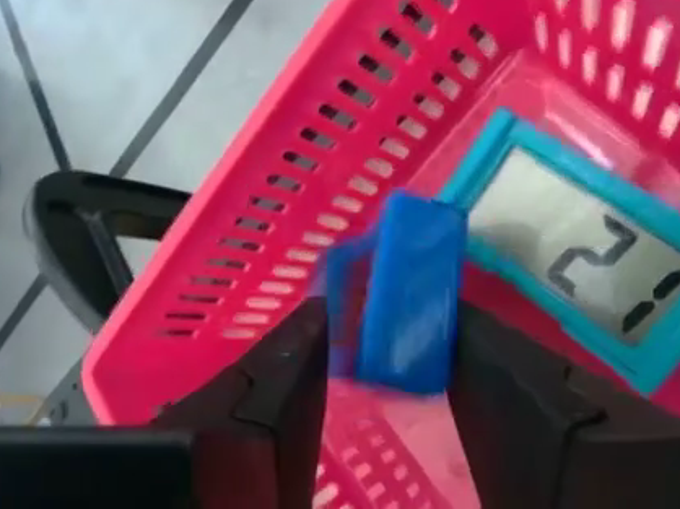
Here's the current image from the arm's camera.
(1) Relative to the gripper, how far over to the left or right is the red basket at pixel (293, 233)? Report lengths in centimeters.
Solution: It's 2.0 cm to the left.
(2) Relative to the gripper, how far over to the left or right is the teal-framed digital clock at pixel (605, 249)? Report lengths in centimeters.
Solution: It's 5.0 cm to the right.
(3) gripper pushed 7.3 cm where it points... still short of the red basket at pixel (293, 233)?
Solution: No
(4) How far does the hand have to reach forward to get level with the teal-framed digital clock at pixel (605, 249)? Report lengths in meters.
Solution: It's 0.010 m.
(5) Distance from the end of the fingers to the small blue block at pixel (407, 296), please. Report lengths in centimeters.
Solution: It's 1.9 cm.
